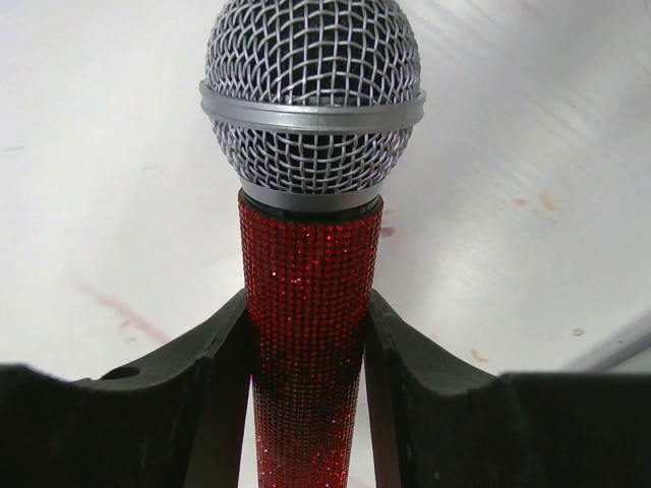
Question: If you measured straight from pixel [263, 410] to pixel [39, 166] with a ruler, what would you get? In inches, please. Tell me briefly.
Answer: Straight line: 8.1 inches.

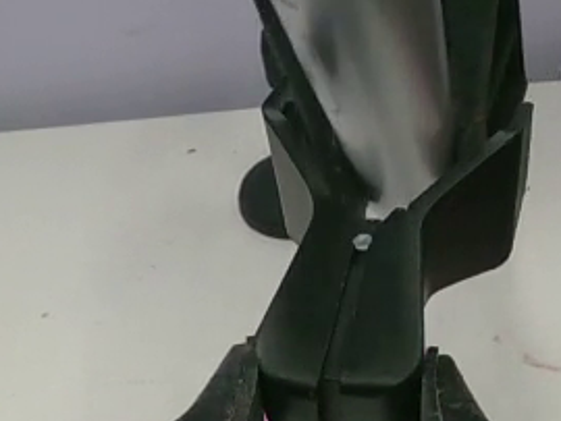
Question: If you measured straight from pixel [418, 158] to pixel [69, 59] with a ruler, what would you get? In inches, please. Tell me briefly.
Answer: Straight line: 26.7 inches.

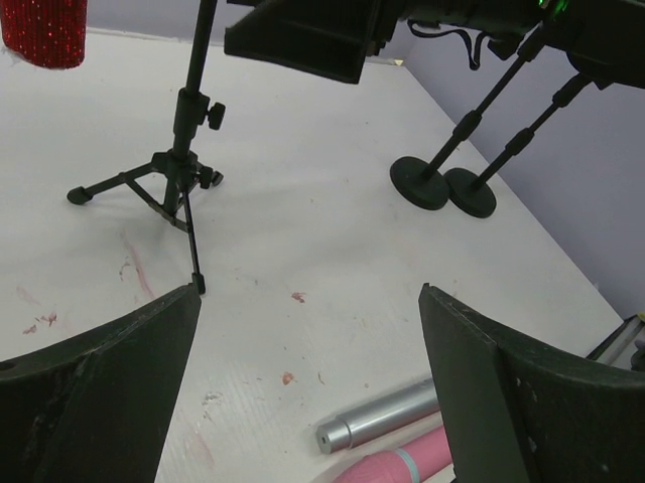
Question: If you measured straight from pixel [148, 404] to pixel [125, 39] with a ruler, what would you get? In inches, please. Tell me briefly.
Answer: Straight line: 24.8 inches.

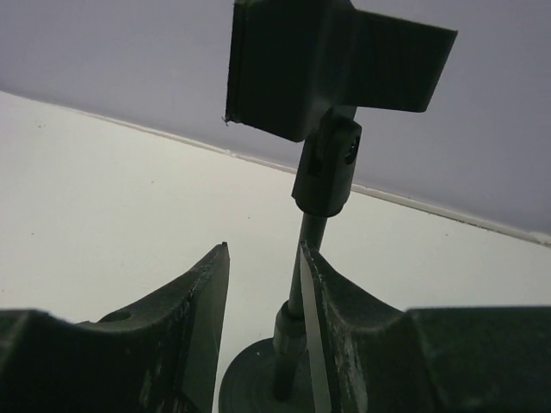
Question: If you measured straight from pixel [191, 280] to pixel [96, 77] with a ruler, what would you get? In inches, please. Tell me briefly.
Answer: Straight line: 26.1 inches.

